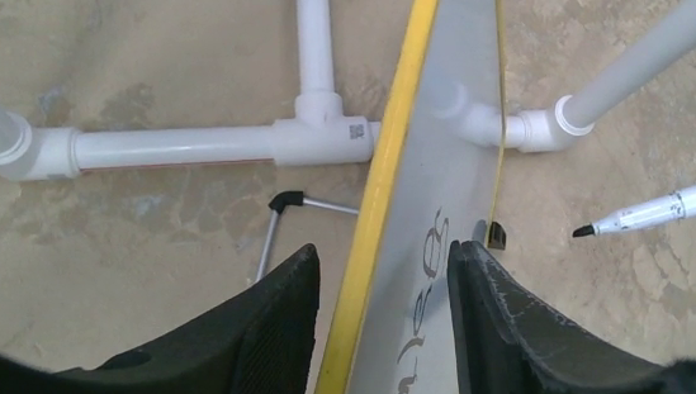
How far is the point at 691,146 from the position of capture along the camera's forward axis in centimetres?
45.4

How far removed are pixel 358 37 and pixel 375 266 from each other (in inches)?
13.49

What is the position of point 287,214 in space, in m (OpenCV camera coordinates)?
(-0.042, 0.012, 0.401)

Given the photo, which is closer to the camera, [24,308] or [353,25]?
[24,308]

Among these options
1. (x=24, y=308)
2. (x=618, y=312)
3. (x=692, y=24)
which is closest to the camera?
(x=692, y=24)

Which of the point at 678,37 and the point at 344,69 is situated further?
the point at 344,69

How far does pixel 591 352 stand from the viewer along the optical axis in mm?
74

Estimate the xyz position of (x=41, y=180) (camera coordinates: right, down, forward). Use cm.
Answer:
(-20.1, -1.2, 38.9)

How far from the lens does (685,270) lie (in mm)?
424

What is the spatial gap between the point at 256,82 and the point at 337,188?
0.102 m

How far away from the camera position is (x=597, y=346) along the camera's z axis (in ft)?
0.254

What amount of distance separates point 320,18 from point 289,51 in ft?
0.119

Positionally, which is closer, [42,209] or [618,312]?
[42,209]

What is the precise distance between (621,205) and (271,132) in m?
0.289

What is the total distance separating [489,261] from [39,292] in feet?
1.104

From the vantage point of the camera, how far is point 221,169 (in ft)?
1.324

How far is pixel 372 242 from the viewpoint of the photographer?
0.130 meters

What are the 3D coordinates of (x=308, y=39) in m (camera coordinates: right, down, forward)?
(-0.029, -0.118, 0.410)

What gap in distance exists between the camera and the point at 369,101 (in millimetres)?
428

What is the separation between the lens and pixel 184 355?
0.261ft

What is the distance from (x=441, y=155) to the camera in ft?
0.567

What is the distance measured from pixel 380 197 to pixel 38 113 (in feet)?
1.150

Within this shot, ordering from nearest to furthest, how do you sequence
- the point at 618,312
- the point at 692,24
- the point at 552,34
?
the point at 692,24 → the point at 618,312 → the point at 552,34
